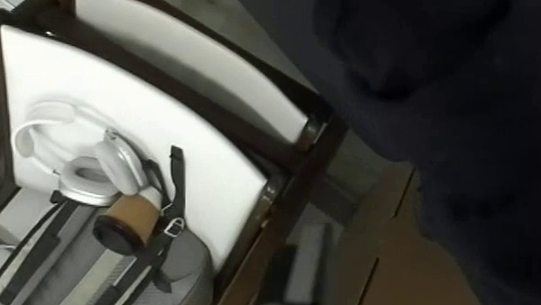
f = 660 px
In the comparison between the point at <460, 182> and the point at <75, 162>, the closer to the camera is the point at <460, 182>.
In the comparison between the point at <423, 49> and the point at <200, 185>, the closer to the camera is the point at <423, 49>.
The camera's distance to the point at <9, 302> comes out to 1065 mm.
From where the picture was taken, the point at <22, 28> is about 1028 mm away.
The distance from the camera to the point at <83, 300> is 1051 mm.
